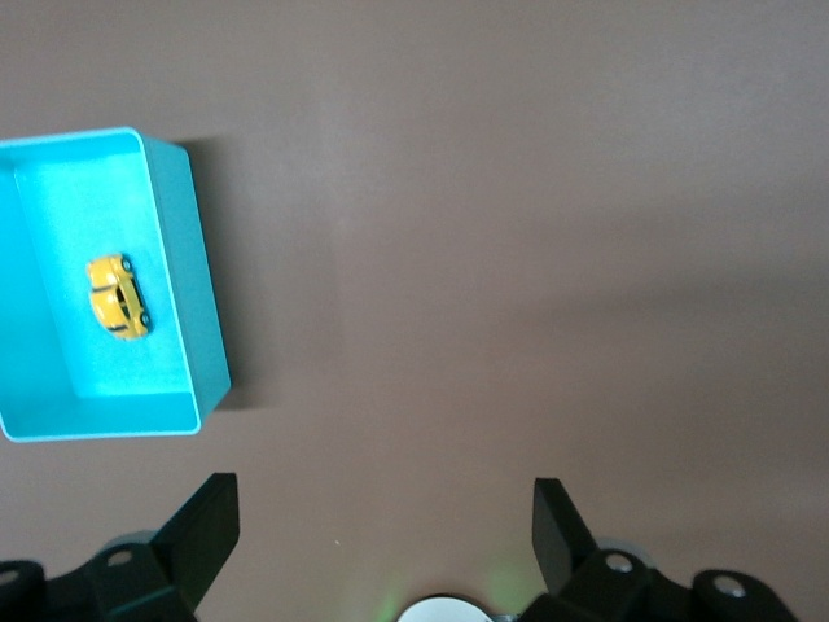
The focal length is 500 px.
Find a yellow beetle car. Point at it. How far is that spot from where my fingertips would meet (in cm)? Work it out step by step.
Where the fingertips would meet: pixel (387, 506), depth ~ 16.4 cm
Yellow beetle car: pixel (118, 296), depth ~ 59.1 cm
Forward = object depth - fingertip depth = 59.1 - 16.4 = 42.7 cm
Right of the fingertips ~ -34.6 cm
Down from the fingertips ~ -8.7 cm
Straight-line distance = sqrt(forward**2 + right**2 + down**2) = sqrt(42.7**2 + (-34.6)**2 + (-8.7)**2) = 55.6 cm
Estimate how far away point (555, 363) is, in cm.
60.1
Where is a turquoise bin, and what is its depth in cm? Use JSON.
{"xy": [198, 305], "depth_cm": 56.0}
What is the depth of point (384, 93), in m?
0.543
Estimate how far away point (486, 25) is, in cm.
51.8
